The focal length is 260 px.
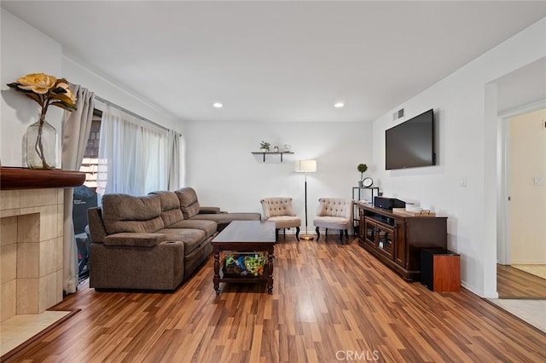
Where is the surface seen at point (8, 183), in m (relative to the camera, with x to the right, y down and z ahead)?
(-1.92, 0.02, 1.86)

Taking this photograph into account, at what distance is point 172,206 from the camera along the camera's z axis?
4.32 m

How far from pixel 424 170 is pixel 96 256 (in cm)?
435

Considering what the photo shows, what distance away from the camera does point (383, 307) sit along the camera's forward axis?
2.47 m

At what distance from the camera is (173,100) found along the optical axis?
4.27m

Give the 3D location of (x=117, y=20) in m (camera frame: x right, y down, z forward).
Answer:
(-1.29, -1.33, 2.13)

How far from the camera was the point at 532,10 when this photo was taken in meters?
1.97

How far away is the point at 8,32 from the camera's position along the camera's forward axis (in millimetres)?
2105

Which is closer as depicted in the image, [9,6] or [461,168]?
[9,6]

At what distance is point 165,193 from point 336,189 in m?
3.59

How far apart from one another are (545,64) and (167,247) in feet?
13.0

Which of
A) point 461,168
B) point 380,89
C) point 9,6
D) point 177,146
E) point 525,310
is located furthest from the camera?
point 177,146

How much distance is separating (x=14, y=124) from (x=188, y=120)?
12.3 feet

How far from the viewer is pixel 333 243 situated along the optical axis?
5.00 meters

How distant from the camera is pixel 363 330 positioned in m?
2.09

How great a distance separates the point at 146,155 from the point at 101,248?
6.67ft

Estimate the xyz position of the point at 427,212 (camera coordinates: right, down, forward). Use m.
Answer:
(2.00, 0.40, 3.32)

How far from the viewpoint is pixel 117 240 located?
2.78m

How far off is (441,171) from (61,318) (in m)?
4.38

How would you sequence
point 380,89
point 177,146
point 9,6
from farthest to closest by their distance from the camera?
point 177,146, point 380,89, point 9,6

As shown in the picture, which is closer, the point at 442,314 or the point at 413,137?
the point at 442,314

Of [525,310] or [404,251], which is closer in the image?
[525,310]

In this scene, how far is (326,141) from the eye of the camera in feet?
19.2
